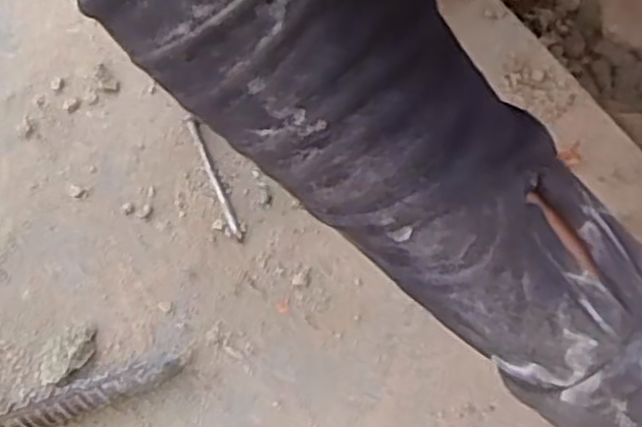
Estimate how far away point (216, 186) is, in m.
0.381
